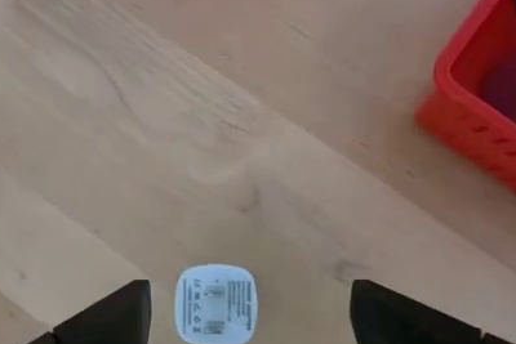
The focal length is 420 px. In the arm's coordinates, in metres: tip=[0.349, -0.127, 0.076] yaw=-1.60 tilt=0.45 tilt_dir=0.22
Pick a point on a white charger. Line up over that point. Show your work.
White charger: pixel (217, 304)
Spot straight below the gripper: (254, 288)
Offset right in the image ≈ -0.013 m
Offset up in the image ≈ -0.005 m
Image right, in the arm's axes = (cos(yaw), sin(yaw)) = (cos(-1.60), sin(-1.60)) = (-0.029, -1.000)
Image up, in the arm's axes = (-sin(yaw), cos(yaw)) = (1.000, -0.029)
Move = offset right · image right + offset up · image up = -0.013 · (-0.029, -1.000) + (-0.005) · (1.000, -0.029) = (-0.005, 0.013) m
New position = tip + move = (0.349, -0.127) + (-0.005, 0.013) = (0.344, -0.114) m
Length of the move = √((-0.005)² + 0.013²) = 0.014 m
Lined up before the move (within 0.02 m)? 0.014 < 0.02, so yes
